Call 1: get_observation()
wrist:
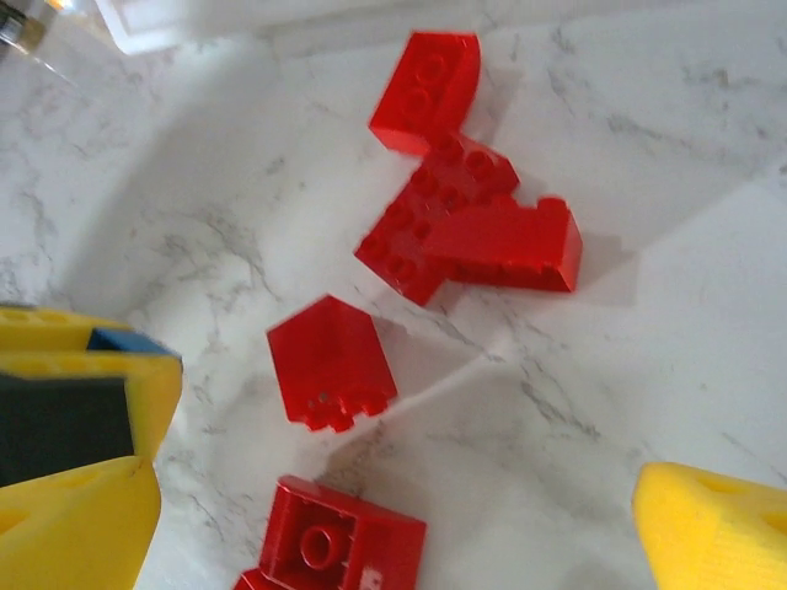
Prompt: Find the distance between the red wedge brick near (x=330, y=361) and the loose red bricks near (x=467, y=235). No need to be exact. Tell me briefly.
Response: Straight line: 7 centimetres.

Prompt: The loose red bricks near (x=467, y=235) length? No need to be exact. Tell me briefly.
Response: Estimated 5 centimetres.

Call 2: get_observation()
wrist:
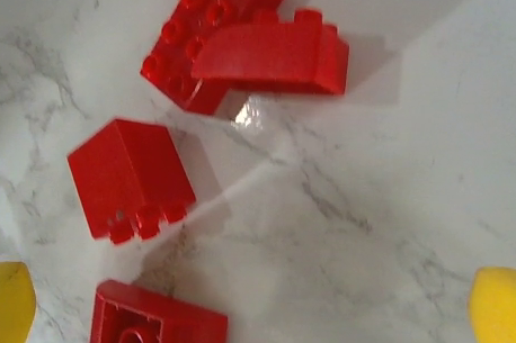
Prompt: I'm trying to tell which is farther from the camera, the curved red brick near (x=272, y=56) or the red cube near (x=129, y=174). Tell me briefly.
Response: Farther: the red cube

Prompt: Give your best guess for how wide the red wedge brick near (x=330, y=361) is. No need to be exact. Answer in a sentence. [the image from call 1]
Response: I'd estimate 4 centimetres.

